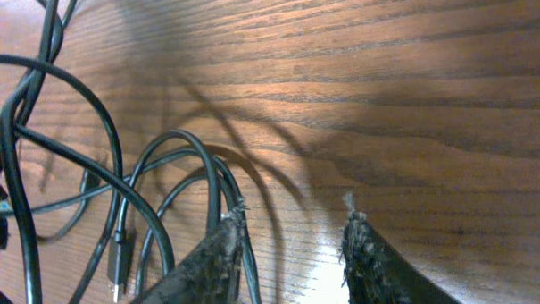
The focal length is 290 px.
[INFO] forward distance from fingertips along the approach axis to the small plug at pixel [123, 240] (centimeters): 7.1
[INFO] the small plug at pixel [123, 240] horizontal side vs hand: left
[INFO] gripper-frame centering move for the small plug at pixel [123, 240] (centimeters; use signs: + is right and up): -10.4, -6.6
